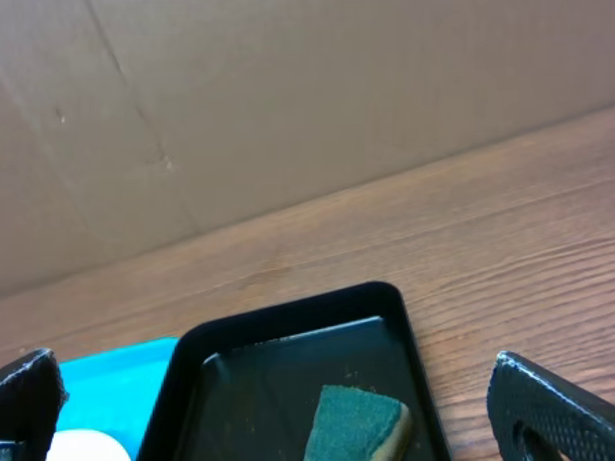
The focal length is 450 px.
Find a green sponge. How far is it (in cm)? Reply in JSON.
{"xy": [357, 420], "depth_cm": 26.4}
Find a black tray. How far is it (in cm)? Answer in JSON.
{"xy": [290, 330], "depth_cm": 37.6}
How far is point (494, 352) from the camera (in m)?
0.308
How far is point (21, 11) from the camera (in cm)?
52.1
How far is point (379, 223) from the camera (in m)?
0.520
